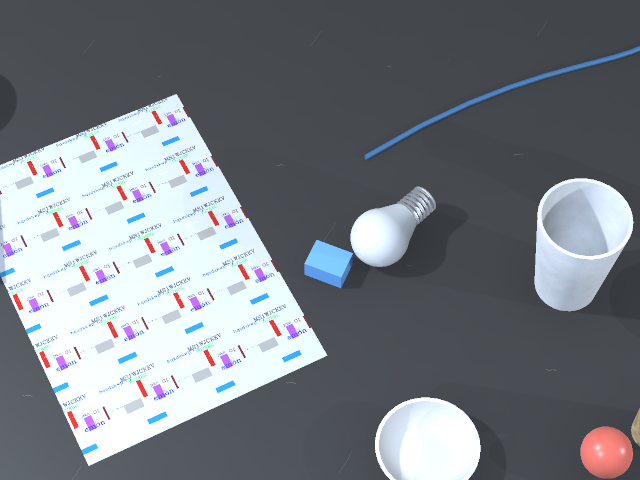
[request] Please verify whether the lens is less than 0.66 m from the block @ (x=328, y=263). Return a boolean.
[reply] false
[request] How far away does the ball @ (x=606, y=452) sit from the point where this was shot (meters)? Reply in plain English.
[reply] That's 1.11 m.
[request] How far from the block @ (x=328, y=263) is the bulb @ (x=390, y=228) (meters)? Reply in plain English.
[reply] Somewhere around 0.06 m.
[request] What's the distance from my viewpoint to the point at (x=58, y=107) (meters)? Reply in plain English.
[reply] Its depth is about 1.32 m.
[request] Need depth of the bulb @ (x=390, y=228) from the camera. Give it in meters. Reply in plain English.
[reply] The bulb @ (x=390, y=228) sits about 1.20 m away.
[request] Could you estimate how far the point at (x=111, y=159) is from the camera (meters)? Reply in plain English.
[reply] Roughly 1.29 m.
